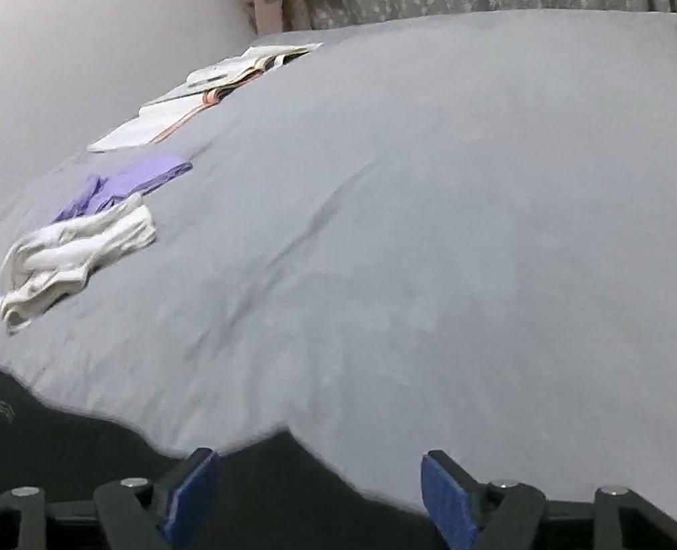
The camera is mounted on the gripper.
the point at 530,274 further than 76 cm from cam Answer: nope
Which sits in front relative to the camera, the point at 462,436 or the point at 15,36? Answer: point at 462,436
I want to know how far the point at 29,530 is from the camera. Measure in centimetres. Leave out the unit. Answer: 6.3
